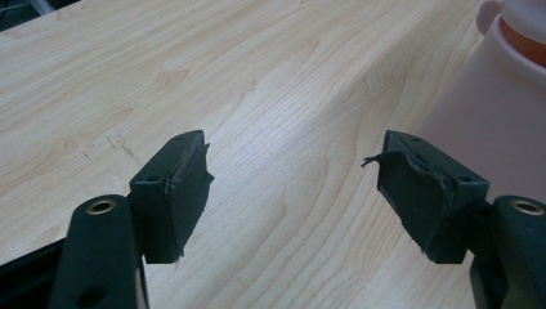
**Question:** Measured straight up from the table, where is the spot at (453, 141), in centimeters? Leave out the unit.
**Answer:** 6.7

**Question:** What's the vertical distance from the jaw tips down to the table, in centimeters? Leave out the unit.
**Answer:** 10.2

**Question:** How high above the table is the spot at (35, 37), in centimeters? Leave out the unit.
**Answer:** 0.0

